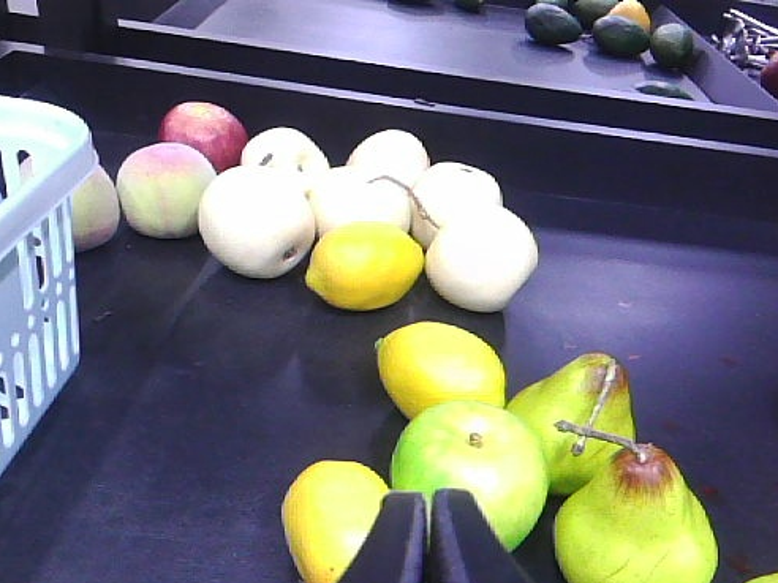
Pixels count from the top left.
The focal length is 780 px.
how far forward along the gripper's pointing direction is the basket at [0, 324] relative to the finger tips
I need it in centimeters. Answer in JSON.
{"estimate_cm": 25.1}
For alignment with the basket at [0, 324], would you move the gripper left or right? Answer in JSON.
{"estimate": "left"}
